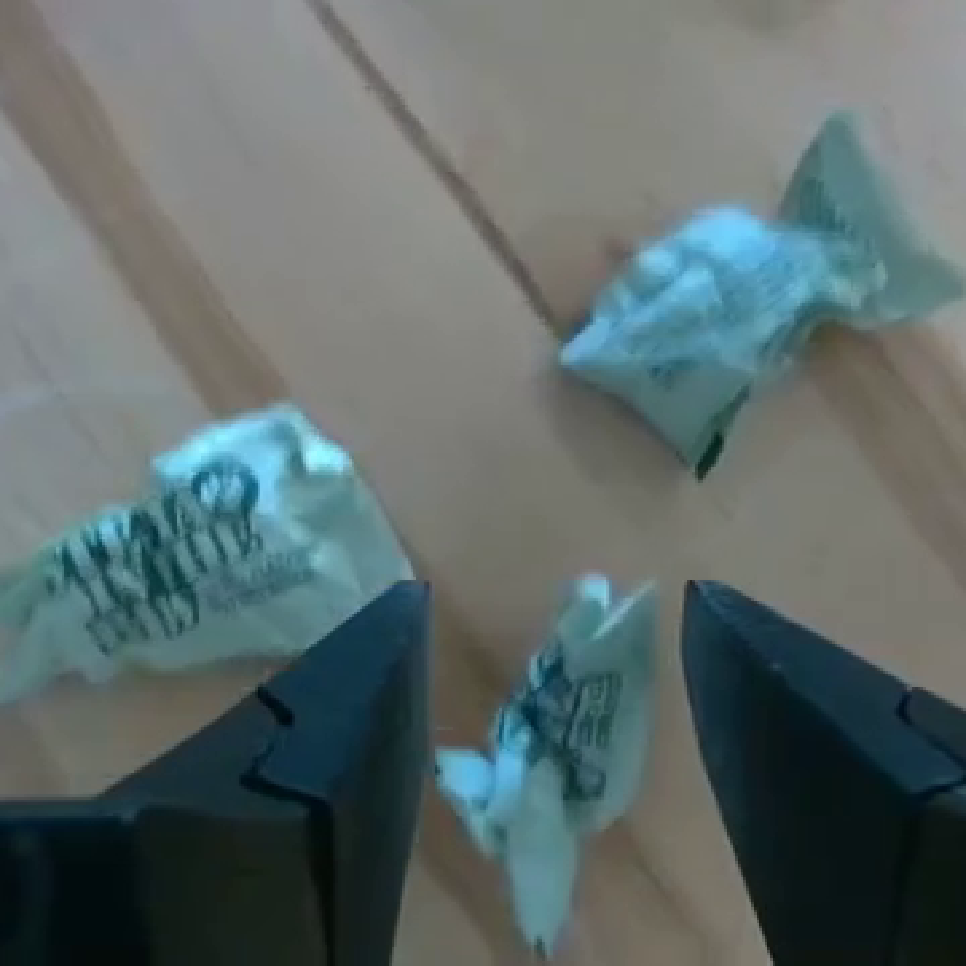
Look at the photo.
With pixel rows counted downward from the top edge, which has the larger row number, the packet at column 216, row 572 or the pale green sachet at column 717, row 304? the packet
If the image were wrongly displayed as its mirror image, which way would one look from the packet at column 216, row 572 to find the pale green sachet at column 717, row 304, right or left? left
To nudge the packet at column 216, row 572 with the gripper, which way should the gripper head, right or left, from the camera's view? left
